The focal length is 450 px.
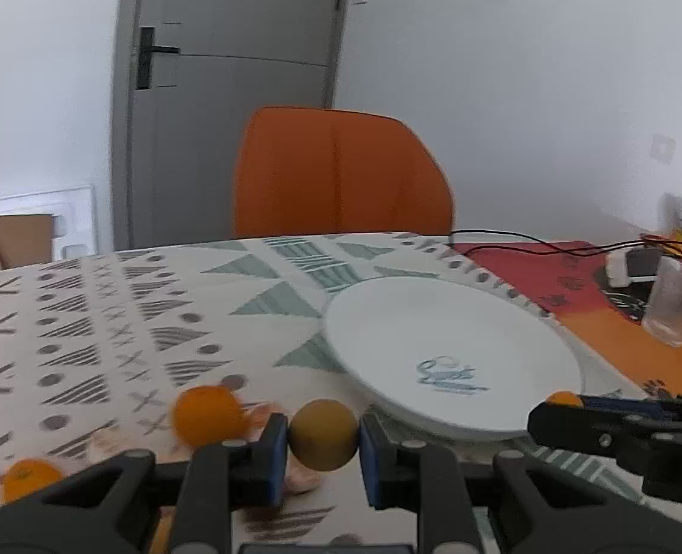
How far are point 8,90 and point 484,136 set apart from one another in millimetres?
1527

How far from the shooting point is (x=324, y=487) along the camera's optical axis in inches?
8.84

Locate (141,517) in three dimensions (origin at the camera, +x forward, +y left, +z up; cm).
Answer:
(7.2, 3.9, -4.6)

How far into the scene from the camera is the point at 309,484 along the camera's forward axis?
0.219 meters

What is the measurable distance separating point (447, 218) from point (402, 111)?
2.166 ft

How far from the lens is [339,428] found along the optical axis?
13.3 cm

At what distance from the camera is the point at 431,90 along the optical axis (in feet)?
4.147

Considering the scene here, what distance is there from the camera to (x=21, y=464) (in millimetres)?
162

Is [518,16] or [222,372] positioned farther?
[518,16]

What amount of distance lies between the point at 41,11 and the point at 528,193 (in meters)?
1.623

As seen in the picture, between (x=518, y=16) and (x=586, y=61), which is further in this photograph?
(x=518, y=16)

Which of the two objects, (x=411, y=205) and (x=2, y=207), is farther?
(x=2, y=207)

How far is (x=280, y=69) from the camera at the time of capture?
5.224ft

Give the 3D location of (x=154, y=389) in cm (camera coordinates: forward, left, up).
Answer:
(26.8, 12.2, -7.2)

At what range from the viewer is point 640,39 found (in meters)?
0.677

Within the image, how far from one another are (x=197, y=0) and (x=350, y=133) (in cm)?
99.3

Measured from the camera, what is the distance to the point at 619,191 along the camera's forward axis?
2.617 ft

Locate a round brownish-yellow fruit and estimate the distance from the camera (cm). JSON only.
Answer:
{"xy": [324, 442], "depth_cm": 13.1}
